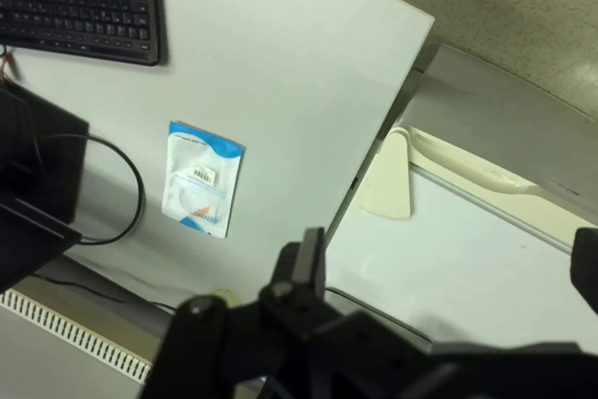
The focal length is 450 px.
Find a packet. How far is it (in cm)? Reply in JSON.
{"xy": [201, 182], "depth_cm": 72.9}
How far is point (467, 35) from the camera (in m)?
1.197
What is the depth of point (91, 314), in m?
0.828
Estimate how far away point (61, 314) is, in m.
0.801
